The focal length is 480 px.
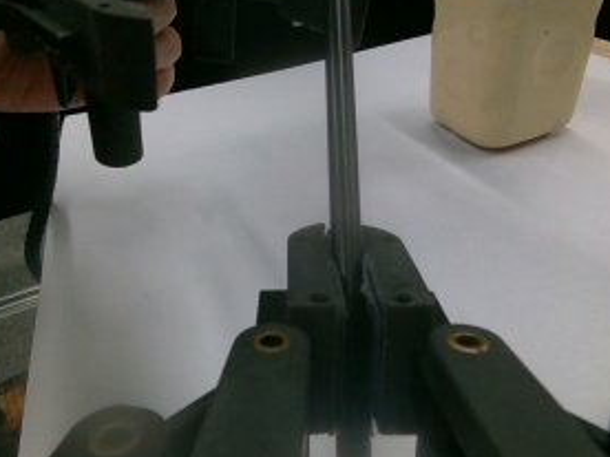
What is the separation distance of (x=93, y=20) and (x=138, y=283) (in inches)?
7.25

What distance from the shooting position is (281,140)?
388 millimetres

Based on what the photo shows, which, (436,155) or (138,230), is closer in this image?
(138,230)

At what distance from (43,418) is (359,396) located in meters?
0.177

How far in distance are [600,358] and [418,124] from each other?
0.771 ft

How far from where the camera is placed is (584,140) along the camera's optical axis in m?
0.335

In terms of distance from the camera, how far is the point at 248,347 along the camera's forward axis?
0.069 m

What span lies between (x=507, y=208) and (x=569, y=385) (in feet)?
0.398

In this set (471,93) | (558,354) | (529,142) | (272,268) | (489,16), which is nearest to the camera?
(558,354)

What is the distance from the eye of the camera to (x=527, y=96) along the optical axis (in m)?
0.309

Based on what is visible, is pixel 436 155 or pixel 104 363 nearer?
pixel 104 363

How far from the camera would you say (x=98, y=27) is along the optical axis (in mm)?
104

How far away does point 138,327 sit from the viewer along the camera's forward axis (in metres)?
0.236

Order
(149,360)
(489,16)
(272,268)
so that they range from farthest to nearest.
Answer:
(489,16), (272,268), (149,360)

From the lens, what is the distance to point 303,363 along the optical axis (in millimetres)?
64

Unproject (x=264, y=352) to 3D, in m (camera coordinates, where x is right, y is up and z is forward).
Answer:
(-0.006, -0.017, 0.067)

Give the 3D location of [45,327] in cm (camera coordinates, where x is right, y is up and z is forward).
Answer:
(-13.4, -5.1, 24.4)

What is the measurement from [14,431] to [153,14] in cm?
25.3

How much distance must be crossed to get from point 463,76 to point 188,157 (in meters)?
0.212

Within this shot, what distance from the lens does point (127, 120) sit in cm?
25.2

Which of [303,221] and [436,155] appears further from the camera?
[436,155]

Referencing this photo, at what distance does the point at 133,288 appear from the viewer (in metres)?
0.262

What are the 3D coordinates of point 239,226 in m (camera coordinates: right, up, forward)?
(-0.041, 0.001, 0.298)
